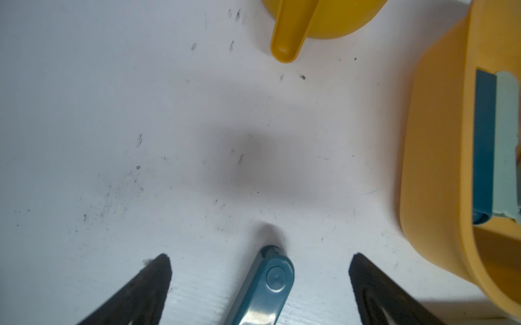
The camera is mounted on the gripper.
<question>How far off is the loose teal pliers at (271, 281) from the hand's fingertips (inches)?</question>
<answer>Roughly 2.4 inches.</answer>
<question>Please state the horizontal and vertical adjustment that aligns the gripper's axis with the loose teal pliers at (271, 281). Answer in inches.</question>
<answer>Right: 0.4 inches / down: 2.2 inches.</answer>
